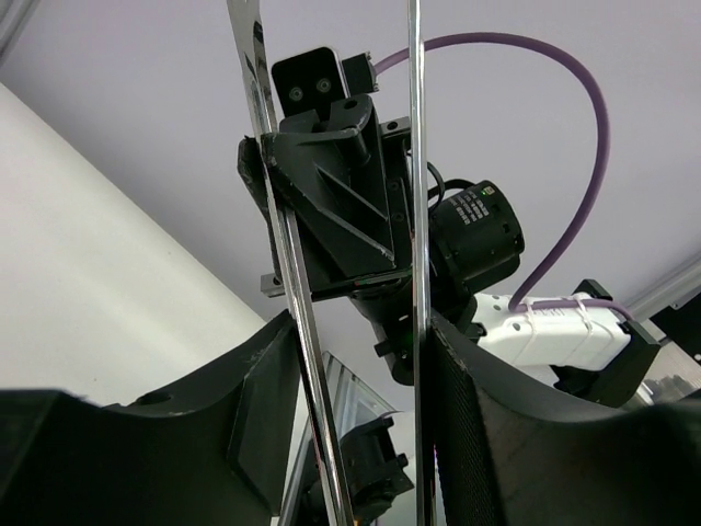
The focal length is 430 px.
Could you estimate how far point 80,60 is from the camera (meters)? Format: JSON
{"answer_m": 0.647}
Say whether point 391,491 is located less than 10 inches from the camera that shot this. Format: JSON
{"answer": false}
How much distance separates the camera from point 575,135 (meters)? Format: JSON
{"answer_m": 0.647}
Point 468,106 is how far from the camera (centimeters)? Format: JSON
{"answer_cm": 63.9}
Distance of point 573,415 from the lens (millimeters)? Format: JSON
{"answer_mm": 41}
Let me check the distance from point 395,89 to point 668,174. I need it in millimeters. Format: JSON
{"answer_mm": 450}
